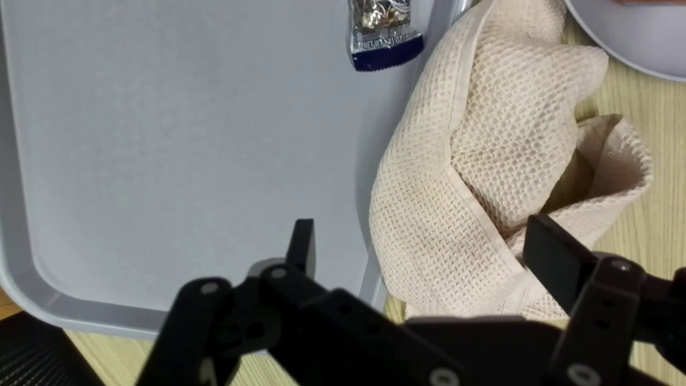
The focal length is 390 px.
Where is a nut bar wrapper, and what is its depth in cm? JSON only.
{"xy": [387, 43], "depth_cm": 24.7}
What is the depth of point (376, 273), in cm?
31.6
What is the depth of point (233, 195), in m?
0.30
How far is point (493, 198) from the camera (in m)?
0.27
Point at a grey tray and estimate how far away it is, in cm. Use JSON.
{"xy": [199, 125], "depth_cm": 27.6}
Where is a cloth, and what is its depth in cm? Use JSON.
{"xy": [489, 135], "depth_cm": 25.2}
